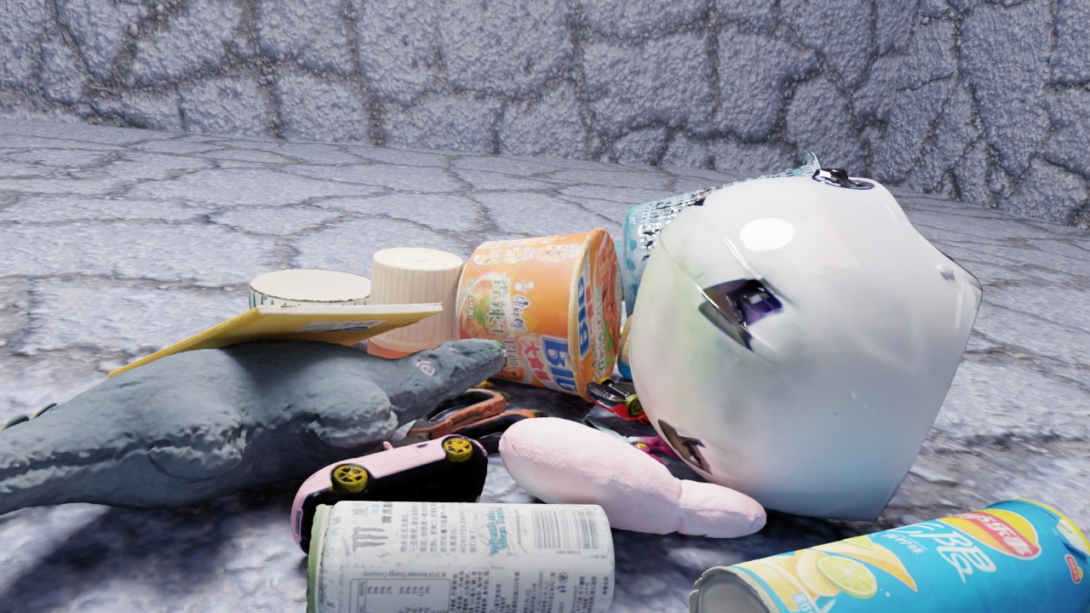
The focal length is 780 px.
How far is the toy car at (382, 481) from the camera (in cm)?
45.4
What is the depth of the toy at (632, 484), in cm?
46.8
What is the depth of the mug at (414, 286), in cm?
70.3
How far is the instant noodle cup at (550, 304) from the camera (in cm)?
69.1
